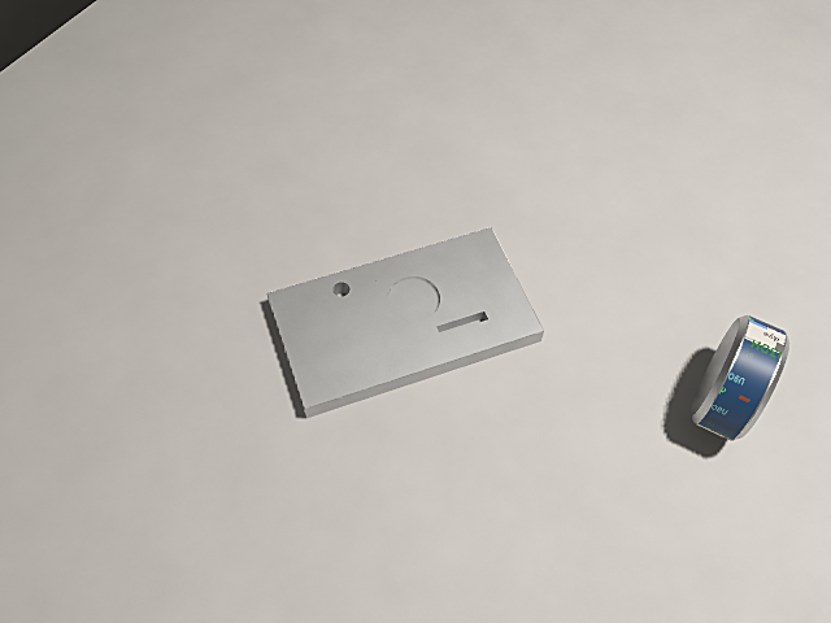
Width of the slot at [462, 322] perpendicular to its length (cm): 0.8
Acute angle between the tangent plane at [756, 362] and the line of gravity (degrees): 76
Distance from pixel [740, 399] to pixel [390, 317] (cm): 25.5
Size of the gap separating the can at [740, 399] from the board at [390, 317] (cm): 12.0
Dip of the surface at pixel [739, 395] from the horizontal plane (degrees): 47
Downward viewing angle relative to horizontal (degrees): 60
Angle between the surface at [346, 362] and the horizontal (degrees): 0
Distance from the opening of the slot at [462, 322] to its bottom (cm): 1.1
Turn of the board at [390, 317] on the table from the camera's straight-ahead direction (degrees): 68
